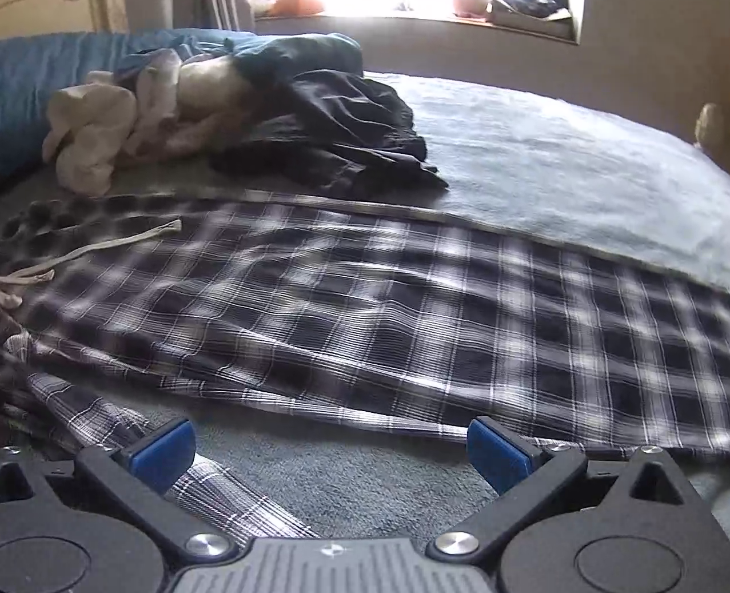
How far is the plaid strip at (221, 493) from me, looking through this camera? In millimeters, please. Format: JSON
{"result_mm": 226}

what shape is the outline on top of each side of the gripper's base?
it's round, like a circle or oval.

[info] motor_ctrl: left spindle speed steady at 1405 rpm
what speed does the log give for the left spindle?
the left spindle is at 1405 rpm.

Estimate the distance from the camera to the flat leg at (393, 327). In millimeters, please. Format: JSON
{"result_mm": 326}

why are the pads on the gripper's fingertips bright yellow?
they're not yellow, the fingertip pads are blue.

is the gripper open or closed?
it's open, with its two jaws spread well apart.

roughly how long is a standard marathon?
about 42 kilometres

